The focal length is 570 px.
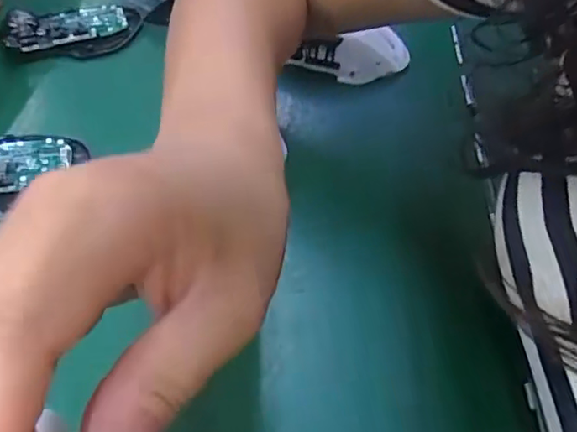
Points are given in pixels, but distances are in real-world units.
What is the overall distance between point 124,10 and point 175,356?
16.33 inches

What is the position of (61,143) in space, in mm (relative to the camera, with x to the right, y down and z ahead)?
(-152, -49, 365)

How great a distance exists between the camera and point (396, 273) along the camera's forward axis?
335 millimetres

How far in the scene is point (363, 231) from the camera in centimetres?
36.1

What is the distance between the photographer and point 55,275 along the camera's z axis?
104 millimetres

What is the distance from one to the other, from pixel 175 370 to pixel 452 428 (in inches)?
7.36

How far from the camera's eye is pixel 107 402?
5.10 inches

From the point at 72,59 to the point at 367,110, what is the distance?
0.234 meters

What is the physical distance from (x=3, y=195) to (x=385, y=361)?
0.246m

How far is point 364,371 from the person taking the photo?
0.971 feet

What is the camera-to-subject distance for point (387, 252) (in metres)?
0.348

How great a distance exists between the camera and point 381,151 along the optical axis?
1.318 feet

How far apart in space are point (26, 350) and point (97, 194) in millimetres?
37

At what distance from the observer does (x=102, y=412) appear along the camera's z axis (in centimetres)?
12.8

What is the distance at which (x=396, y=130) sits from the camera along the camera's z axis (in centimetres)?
41.3

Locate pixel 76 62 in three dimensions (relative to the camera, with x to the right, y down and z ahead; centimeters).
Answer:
(-17.0, -12.3, 43.6)

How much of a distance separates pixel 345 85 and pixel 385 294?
17.9cm

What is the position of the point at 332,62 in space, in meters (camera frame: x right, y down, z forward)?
(0.031, -0.115, 0.436)
